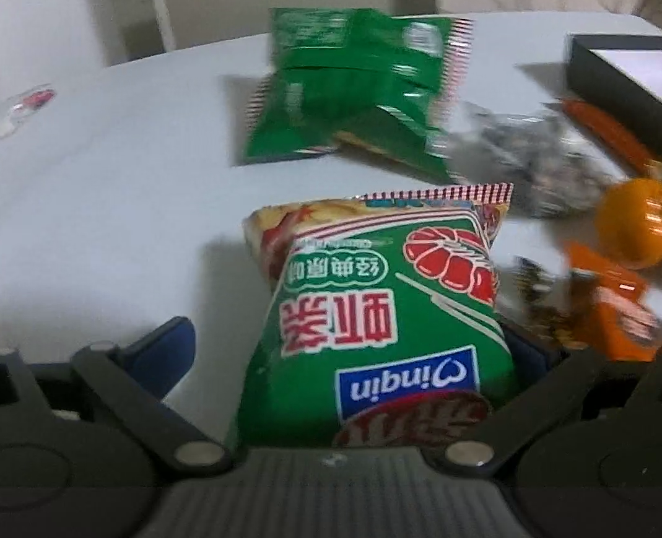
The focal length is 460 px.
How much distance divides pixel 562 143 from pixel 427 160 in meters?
0.077

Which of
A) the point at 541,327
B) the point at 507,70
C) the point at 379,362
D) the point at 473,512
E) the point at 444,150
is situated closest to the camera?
the point at 473,512

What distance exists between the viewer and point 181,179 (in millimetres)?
265

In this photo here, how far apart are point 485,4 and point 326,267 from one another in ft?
1.951

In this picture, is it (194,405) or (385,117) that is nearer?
(194,405)

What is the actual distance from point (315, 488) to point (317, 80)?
0.693 feet

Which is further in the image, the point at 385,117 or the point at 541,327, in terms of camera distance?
the point at 385,117

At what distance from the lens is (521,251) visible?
0.212 m

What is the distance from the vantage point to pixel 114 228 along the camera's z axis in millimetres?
241

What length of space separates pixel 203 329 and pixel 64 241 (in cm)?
11.5

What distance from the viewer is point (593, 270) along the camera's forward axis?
0.160 metres

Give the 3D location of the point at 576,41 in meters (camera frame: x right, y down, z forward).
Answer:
(0.188, -0.168, 0.283)

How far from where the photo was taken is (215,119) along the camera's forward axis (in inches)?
12.11

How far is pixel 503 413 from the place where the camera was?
0.075m

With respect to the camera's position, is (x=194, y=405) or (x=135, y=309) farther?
(x=135, y=309)

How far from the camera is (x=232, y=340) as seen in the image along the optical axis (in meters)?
0.192

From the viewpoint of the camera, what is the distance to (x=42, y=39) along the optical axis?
0.463 m

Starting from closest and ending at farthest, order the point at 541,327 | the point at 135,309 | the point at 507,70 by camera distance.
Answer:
1. the point at 541,327
2. the point at 135,309
3. the point at 507,70

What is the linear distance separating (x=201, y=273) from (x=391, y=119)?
122mm

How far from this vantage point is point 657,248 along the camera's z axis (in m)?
0.174

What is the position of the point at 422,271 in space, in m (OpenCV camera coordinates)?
(0.025, 0.001, 0.122)

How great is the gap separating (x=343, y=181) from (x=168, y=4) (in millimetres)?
366

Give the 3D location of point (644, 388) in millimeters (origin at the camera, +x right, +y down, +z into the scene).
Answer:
(57, 24, 69)
